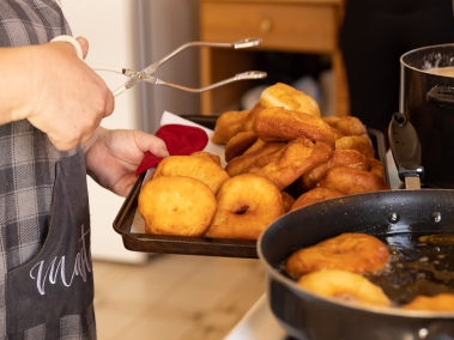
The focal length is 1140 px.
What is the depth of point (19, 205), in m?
1.419
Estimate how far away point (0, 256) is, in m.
1.393
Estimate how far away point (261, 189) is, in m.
1.273
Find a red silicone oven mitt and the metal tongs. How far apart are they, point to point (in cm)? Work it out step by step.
Red silicone oven mitt: pixel (175, 143), depth ≈ 152.4 cm
Metal tongs: pixel (153, 66), depth ≈ 147.5 cm
Difference in the image plane ≈ 10.0 cm
Depth difference = 152.4 − 147.5 = 4.9 cm
Distance = √(difference in the image plane² + depth difference²) = √(10.0² + 4.9²) = 11.1 cm
